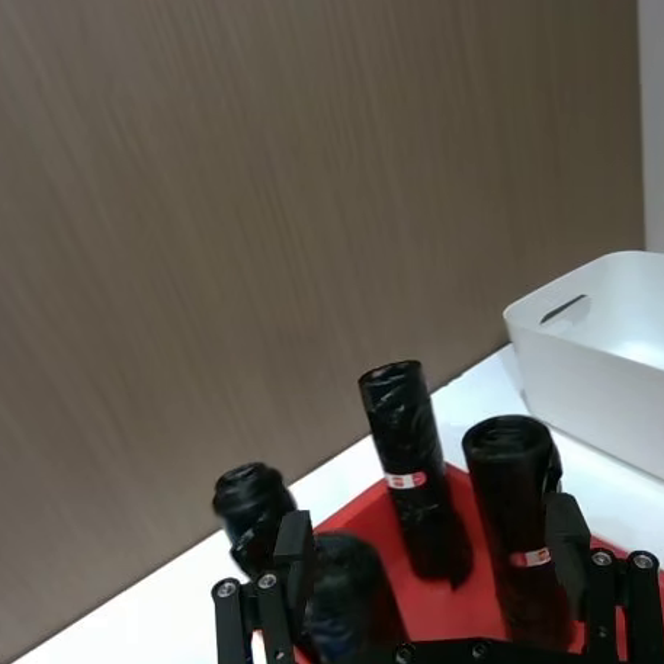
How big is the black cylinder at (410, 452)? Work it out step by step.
Physical size ~ 16.4 cm
Edges: (386, 364), (445, 577)
Size in pixels = sqrt((445 - 386)**2 + (577 - 364)**2) = 221 px
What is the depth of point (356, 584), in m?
0.242
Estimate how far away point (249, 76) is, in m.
0.469
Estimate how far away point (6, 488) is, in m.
0.422
